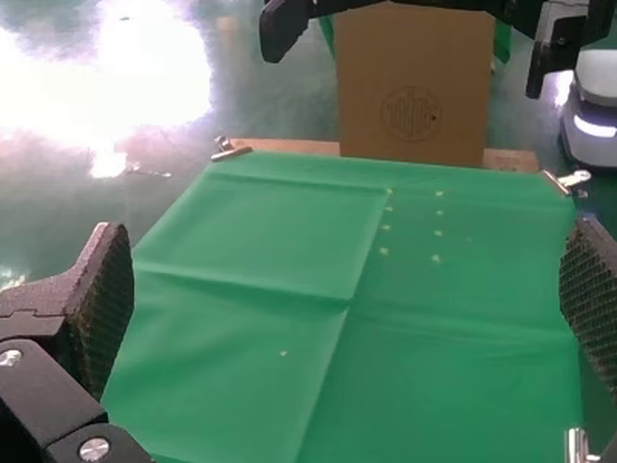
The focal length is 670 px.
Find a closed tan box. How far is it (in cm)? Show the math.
Position in the image: (414, 84)
Opposite edges: (337, 78), (489, 89)
Size in the image = sqrt((489 - 337)^2 + (89 - 78)^2) = 152 px
Real size: about 39.5 cm
Distance = focal length * real size / size in the image = 670 * 39.5 / 152 = 174.1 cm
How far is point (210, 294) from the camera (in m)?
0.850
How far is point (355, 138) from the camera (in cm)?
186.5
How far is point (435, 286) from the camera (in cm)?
86.4
